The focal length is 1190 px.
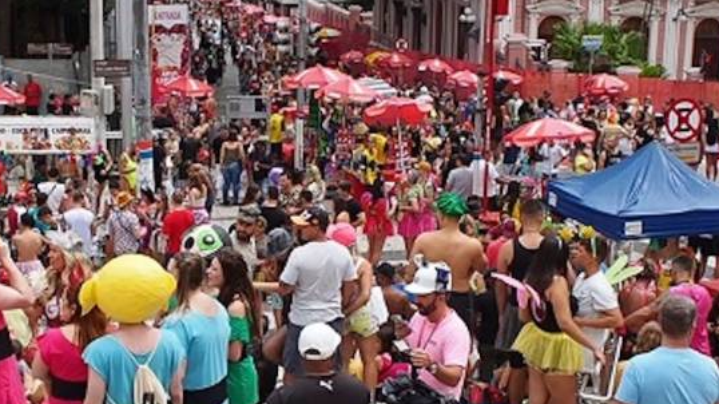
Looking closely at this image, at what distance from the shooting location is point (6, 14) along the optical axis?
1424 inches

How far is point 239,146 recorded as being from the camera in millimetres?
20460

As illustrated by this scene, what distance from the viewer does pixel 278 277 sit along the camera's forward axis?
30.1 ft

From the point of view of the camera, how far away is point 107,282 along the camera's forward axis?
18.5ft

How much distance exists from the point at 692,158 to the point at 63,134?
354 inches

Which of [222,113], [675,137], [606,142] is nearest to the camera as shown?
[675,137]

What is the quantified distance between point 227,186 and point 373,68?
61.5 ft

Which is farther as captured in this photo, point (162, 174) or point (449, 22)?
point (449, 22)

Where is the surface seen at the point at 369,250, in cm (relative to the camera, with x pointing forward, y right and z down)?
(1572, 13, 64)

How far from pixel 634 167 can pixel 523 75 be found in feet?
73.3

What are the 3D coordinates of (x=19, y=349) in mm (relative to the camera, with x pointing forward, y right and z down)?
(8366, -2384, 1035)

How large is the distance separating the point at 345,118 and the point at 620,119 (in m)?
6.51

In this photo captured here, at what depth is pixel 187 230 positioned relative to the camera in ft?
38.5

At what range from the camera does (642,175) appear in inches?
450

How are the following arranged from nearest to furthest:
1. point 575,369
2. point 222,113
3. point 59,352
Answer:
point 59,352, point 575,369, point 222,113

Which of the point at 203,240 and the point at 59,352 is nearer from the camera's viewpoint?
the point at 59,352

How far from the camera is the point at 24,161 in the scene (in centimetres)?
2121

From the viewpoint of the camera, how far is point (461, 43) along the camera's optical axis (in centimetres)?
4448

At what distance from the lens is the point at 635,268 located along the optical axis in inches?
373

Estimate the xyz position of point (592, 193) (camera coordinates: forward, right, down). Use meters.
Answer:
(11.65, 2.29, -0.09)

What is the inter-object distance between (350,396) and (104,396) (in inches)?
47.9

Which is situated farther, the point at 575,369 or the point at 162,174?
the point at 162,174

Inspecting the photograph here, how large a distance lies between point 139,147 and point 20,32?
2071cm
